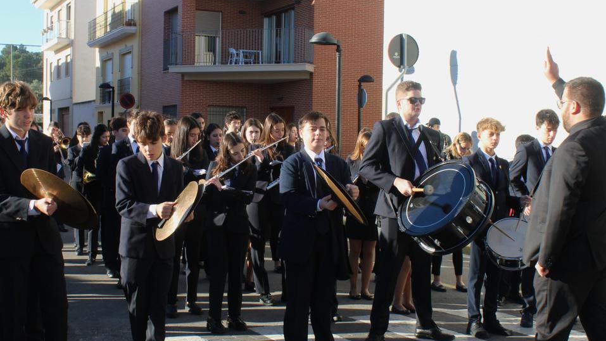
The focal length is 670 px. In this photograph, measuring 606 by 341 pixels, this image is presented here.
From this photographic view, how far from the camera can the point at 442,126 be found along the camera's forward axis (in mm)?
14376

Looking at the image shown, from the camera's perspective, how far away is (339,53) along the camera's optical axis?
14.7 m

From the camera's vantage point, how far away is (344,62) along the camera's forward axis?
23377mm

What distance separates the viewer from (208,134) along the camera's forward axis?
8.24 metres

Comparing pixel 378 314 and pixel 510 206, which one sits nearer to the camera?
pixel 378 314

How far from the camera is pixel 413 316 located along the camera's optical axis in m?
7.18

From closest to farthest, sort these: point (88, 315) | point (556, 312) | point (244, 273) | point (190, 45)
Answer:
point (556, 312) < point (88, 315) < point (244, 273) < point (190, 45)

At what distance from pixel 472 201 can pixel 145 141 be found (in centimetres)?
260

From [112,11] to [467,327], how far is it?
2952 centimetres

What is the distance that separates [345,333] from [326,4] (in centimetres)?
1789

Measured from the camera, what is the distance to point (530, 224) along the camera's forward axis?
4.47 meters

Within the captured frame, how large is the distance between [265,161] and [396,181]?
2384 mm

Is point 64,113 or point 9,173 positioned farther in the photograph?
point 64,113

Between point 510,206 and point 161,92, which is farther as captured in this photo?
point 161,92

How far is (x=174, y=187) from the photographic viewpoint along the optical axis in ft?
17.0

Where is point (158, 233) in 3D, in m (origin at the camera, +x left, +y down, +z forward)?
(1.05, 0.46, 4.86)

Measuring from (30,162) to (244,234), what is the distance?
2.31 m

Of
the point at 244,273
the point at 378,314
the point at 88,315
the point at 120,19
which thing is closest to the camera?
the point at 378,314

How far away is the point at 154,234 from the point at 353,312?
300cm

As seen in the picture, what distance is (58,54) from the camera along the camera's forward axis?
145 ft

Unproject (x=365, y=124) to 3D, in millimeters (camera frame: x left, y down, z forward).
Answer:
(-2163, -1602, 23344)

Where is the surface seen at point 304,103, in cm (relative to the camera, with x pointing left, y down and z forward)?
(-7, -234, 2341)

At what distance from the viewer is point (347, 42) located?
2328 cm
